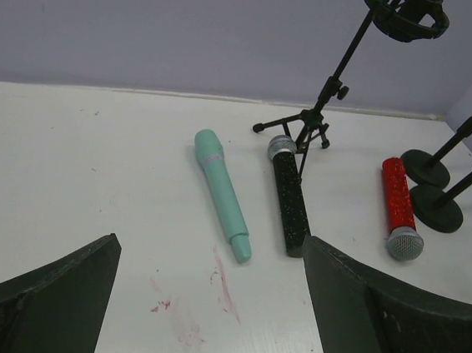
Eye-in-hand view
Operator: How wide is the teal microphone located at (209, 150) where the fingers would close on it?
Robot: 3.4 centimeters
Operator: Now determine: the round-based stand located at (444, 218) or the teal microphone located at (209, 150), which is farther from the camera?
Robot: The round-based stand
